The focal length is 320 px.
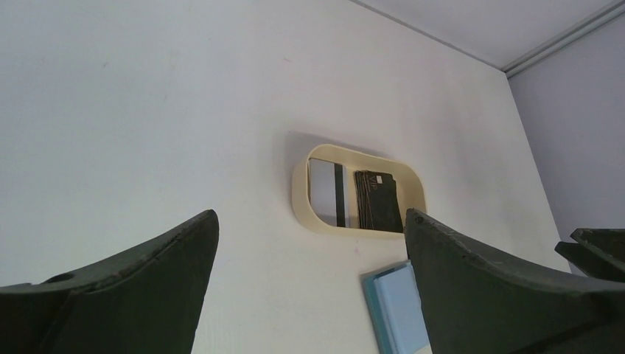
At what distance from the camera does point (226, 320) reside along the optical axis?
0.302m

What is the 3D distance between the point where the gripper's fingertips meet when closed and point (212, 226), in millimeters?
45

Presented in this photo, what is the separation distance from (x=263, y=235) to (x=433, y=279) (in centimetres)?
25.6

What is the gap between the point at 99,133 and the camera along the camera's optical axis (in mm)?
297

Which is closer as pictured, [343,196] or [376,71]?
[343,196]

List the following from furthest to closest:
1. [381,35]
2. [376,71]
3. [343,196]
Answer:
1. [381,35]
2. [376,71]
3. [343,196]

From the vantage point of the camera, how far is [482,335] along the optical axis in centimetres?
8.1

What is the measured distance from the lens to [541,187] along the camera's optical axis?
0.731m

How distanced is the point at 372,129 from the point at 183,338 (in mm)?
428

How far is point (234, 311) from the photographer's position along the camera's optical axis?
308mm

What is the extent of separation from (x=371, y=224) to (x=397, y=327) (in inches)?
5.06

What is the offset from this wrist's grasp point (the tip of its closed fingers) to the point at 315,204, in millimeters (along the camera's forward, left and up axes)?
(235, -4, -14)

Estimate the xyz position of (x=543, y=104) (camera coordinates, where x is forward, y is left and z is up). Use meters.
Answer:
(0.788, -0.577, 0.186)

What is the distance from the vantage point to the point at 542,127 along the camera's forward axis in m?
0.789

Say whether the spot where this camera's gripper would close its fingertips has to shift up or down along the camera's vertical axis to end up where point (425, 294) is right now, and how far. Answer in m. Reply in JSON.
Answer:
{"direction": "down", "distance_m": 0.028}

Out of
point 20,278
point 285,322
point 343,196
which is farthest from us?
point 343,196

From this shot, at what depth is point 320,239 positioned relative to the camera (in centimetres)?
38.4

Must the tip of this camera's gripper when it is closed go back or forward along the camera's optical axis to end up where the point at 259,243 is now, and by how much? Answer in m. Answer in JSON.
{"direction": "forward", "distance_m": 0.193}

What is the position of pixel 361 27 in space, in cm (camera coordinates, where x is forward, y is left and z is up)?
(56.5, -8.5, 27.0)

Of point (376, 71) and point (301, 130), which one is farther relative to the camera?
point (376, 71)

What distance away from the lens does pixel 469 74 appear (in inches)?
28.46

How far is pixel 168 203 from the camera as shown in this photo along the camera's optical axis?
0.308m

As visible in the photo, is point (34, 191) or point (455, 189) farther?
point (455, 189)

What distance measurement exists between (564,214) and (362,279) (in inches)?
24.77

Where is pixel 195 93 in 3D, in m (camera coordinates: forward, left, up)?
(0.360, 0.135, 0.097)

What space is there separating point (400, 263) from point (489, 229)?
0.781 ft

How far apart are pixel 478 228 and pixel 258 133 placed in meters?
0.420
